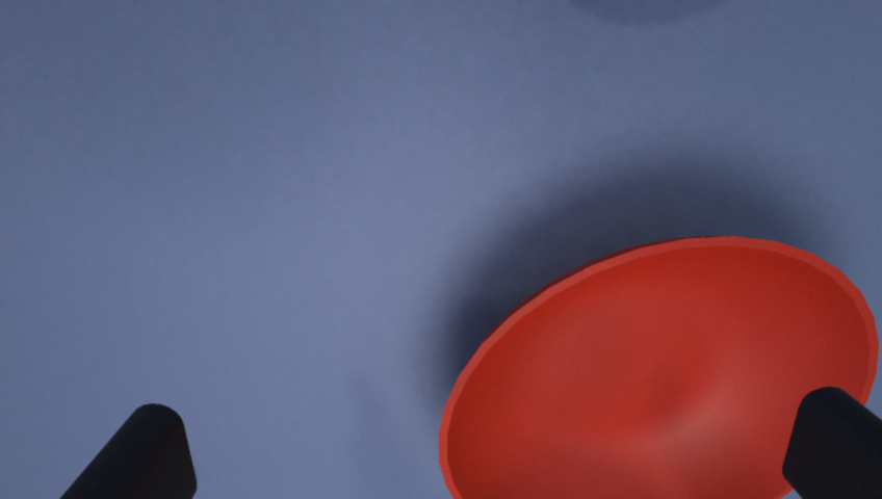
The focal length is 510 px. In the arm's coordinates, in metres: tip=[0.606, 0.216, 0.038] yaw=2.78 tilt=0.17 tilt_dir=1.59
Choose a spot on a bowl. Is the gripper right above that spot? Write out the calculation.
Bowl: pixel (656, 375)
Where the gripper would land: (442, 215)
Offset right in the picture ≈ 0.088 m
Offset up in the picture ≈ -0.077 m
Picture right, in the arm's axes = (cos(yaw), sin(yaw)) = (cos(2.78), sin(2.78)) = (-0.935, 0.354)
Picture up, in the arm's axes = (-sin(yaw), cos(yaw)) = (-0.354, -0.935)
Move = offset right * picture right + offset up * picture up = 0.088 * (-0.935, 0.354) + (-0.077) * (-0.354, -0.935) = (-0.055, 0.103) m
Target = tip + move = (0.606, 0.216) + (-0.055, 0.103) = (0.551, 0.319) m
Distance to move = sqrt((-0.055)^2 + 0.103^2) = 0.117 m
Lined up (within 0.02 m)? 0.117 >= 0.02, so no
